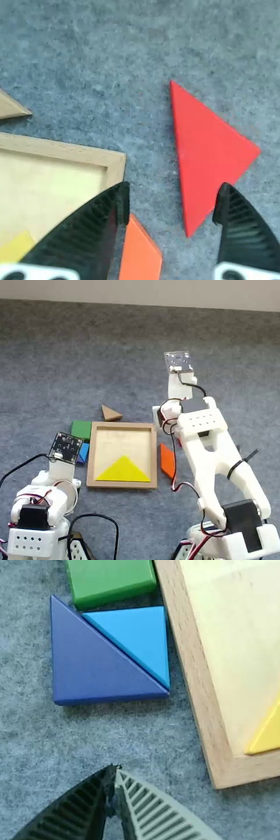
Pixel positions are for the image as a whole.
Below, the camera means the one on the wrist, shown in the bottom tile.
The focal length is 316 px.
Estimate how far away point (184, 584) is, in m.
0.13
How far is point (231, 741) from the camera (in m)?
0.12
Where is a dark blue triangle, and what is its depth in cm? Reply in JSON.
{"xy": [85, 665], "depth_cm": 12.7}
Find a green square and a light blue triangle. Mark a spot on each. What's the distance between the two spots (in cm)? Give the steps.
Green square: at (111, 577), depth ≈ 12.9 cm
Light blue triangle: at (141, 633), depth ≈ 12.6 cm
Gap across the image ≈ 2.7 cm
Depth gap = 12.9 - 12.6 = 0.3 cm
Total distance = sqrt(gap across the image^2 + depth gap^2) = sqrt(2.7^2 + 0.3^2) = 2.7 cm
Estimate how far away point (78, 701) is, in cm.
12.8
